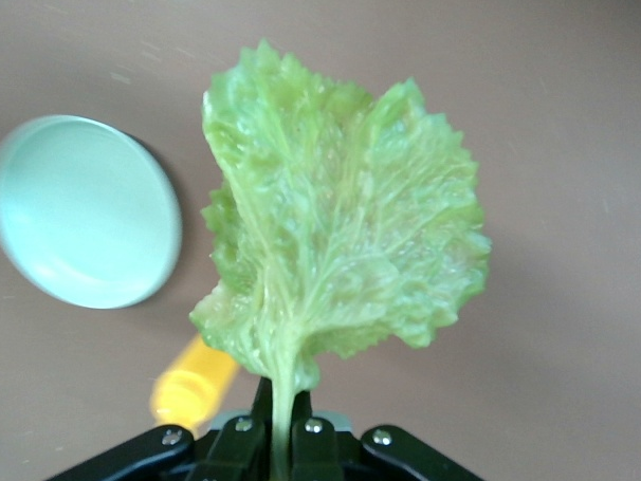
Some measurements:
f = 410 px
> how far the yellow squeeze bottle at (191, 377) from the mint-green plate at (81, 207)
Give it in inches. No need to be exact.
~9 inches
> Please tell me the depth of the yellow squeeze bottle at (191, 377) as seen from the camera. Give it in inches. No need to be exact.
~13 inches
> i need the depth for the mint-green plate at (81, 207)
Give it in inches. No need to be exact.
~17 inches
